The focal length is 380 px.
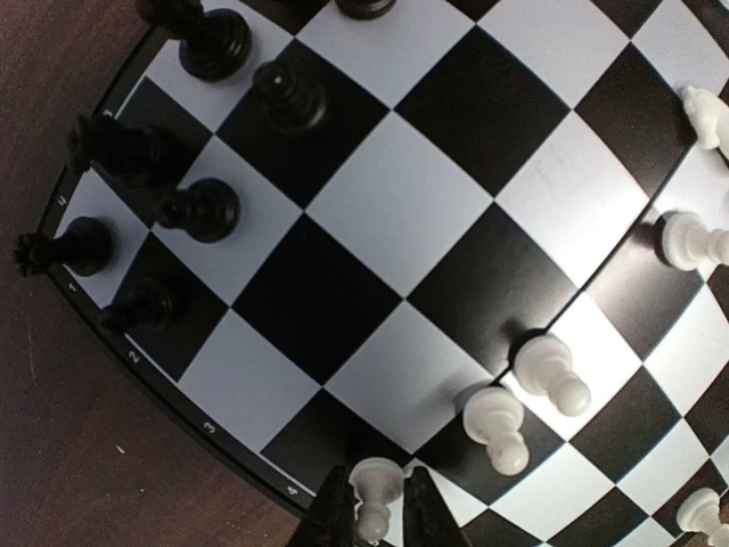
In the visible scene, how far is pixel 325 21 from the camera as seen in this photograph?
3.11 inches

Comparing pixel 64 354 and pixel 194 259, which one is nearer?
pixel 194 259

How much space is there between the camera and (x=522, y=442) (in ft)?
0.248

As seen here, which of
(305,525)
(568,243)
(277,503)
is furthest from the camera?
(277,503)

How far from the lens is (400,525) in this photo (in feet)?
0.345

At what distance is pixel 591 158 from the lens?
0.266 feet

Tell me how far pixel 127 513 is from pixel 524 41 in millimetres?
239

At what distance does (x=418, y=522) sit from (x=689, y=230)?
0.312 feet

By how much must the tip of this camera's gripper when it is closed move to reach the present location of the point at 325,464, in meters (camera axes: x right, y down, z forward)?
(-0.015, -0.001, 0.009)

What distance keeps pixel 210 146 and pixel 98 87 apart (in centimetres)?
7.0

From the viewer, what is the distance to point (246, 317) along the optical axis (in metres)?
0.094

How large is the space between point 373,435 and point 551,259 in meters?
0.065

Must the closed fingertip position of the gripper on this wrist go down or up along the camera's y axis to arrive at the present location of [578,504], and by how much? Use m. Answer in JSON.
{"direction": "down", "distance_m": 0.019}

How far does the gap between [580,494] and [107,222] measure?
168mm

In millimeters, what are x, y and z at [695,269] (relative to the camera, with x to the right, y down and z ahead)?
(92, -4, 84)

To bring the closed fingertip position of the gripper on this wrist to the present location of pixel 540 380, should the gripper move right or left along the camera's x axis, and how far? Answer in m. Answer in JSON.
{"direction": "right", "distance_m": 0.037}

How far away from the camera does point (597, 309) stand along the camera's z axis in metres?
0.088

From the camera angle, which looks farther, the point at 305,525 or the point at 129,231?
the point at 129,231

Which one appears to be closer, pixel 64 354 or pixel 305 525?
pixel 305 525

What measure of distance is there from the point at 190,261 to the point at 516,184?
0.275 ft

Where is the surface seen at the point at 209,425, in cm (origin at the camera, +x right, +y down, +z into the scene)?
(-5.0, 4.2, 10.2)

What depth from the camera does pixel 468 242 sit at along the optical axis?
0.286ft

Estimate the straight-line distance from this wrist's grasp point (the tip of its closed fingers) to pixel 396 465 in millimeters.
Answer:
8

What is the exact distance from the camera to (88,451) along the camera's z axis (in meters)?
0.130

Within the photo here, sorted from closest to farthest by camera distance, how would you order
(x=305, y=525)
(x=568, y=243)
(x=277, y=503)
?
(x=305, y=525), (x=568, y=243), (x=277, y=503)

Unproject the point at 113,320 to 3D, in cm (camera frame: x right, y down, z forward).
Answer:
(-6.0, 0.8, 7.4)

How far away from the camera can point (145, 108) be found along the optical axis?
3.38 inches
